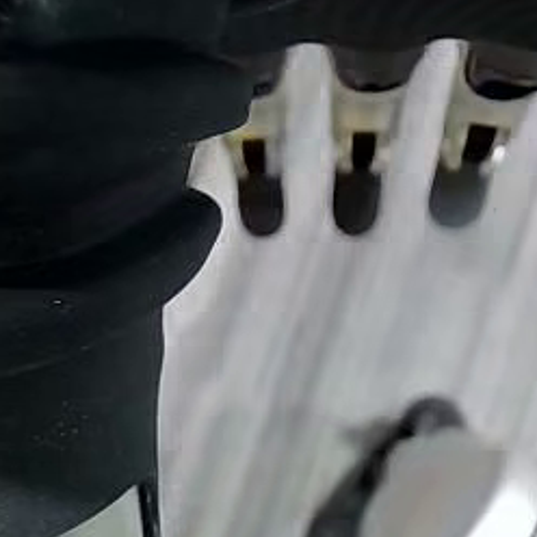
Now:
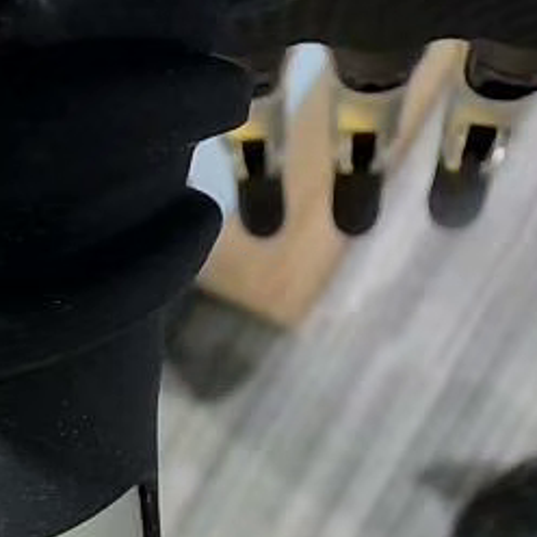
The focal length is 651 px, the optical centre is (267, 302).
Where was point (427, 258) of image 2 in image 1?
[230, 293]
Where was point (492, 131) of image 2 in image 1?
on the gripper
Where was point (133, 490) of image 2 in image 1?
on the gripper
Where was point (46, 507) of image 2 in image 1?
on the gripper
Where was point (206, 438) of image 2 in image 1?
hidden
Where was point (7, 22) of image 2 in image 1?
on the gripper
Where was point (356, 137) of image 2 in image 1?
on the gripper
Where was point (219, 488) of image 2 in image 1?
out of view
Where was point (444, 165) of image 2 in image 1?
on the gripper
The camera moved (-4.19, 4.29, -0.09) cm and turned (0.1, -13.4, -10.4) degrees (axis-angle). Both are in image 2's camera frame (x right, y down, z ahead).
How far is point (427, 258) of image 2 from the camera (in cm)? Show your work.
In image 1: (230, 293)
Lens distortion: small
Corrected for the turn = (230, 293) rotated by (-0.1, 13.4, 10.4) degrees = (385, 301)
Parallax in y = 301 − 258 = 43 px
Pixels from centre = 301 − 302 = -1 px
Depth = (focal length × move down − pixels from centre × move ahead) ÷ parallax = (651 × 4.29 − (-1) × (-0.09)) ÷ 43 = (2792.79 − 0.09) ÷ 43 = 2792.7 ÷ 43 = 64.9 cm
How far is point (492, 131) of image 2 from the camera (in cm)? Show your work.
In image 1: it moves with the camera, so can't triangulate
Estimated depth ≈ 14.5 cm
